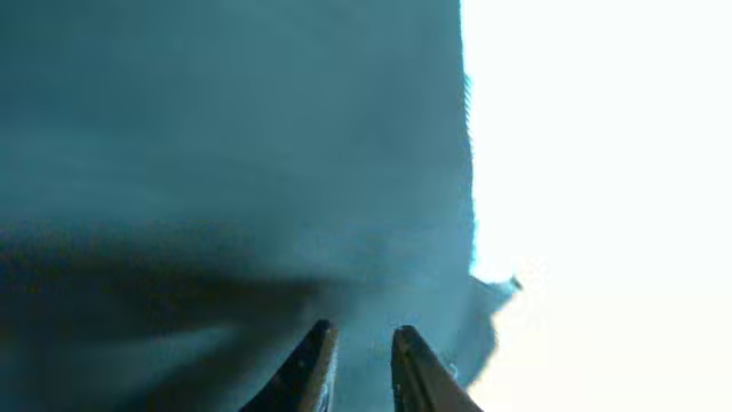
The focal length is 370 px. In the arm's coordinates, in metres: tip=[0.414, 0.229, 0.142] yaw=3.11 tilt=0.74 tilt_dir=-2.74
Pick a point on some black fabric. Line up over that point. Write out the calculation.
Black fabric: pixel (235, 148)
Spot straight below the gripper: (328, 316)
Gap right in the image ≈ -0.028 m
Gap up in the image ≈ 0.048 m
Image right, in the arm's axes = (cos(yaw), sin(yaw)) = (cos(3.11), sin(3.11)) = (-1.000, 0.032)
Image up, in the arm's axes = (-sin(yaw), cos(yaw)) = (-0.032, -1.000)
Move = gap right · image right + gap up · image up = -0.028 · (-1.000, 0.032) + 0.048 · (-0.032, -1.000) = (0.026, -0.049) m
Goal = tip + move = (0.414, 0.229) + (0.026, -0.049) = (0.440, 0.180) m
Distance to move = √(0.026² + (-0.049)²) = 0.055 m
Lined up to begin with (within 0.02 m)? 0.055 ≥ 0.02, so no
